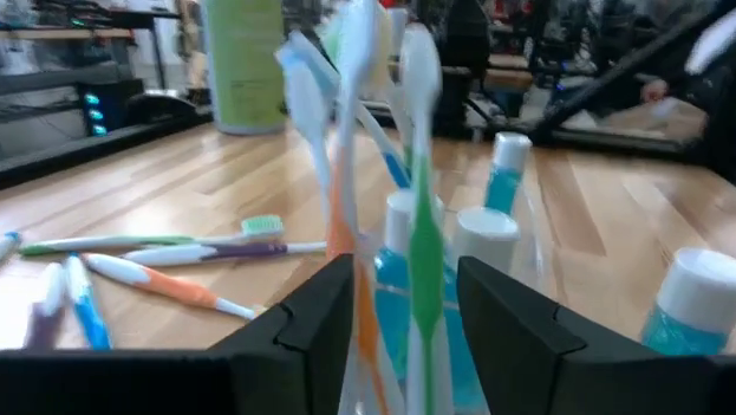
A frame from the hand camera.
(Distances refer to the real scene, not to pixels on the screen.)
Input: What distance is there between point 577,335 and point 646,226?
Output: 373 mm.
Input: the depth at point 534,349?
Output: 65 mm.
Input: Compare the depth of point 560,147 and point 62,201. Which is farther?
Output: Point 560,147.
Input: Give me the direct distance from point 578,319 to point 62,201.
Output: 436 mm.
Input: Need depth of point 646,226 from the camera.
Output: 357 mm.
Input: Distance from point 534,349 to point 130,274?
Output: 264 mm.
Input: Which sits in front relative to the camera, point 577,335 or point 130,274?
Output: Point 577,335.
